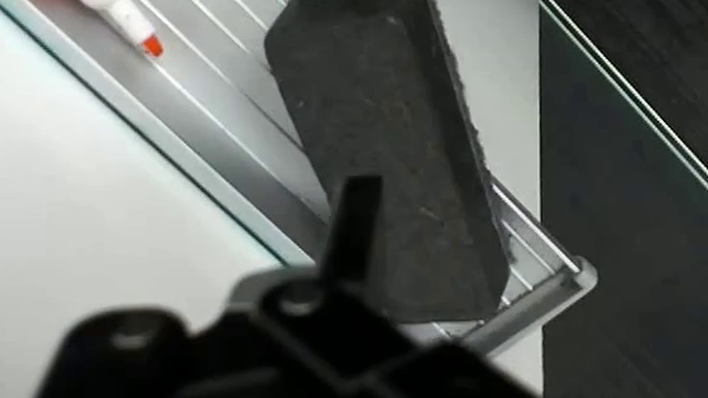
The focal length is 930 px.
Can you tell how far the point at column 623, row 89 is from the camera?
Somewhere near 145 cm.

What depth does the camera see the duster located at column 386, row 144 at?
31 cm, roughly.

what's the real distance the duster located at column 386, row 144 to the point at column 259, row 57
7 cm

